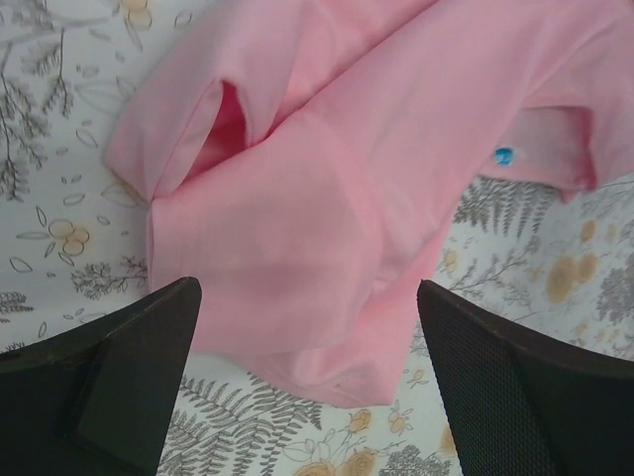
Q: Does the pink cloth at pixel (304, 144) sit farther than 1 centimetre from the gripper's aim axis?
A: yes
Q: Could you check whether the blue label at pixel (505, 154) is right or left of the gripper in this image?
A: right
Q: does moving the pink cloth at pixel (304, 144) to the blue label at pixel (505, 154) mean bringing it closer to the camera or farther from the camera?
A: farther
